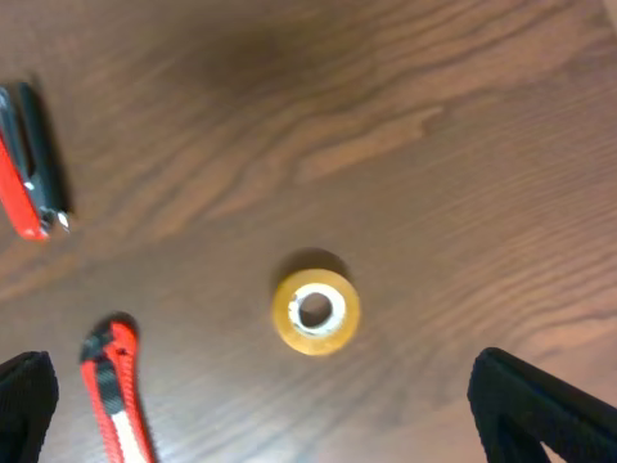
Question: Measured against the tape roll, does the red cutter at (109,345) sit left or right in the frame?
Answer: left

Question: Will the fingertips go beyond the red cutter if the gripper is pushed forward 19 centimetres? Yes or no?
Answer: Yes.

